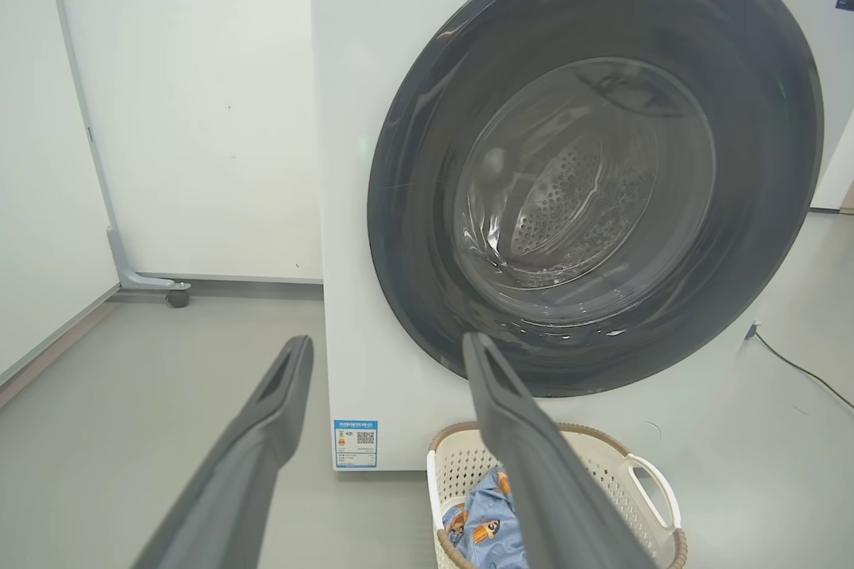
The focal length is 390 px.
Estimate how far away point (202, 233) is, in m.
1.09
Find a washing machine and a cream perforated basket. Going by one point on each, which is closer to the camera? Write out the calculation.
Washing machine: pixel (572, 143), depth ≈ 44.0 cm
Cream perforated basket: pixel (459, 459), depth ≈ 59.8 cm
Depths: 44.0 < 59.8
Closer to the camera: washing machine
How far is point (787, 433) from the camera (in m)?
0.77
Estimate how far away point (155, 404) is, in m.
0.79
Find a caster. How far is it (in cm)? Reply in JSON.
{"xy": [178, 297], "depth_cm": 115.3}
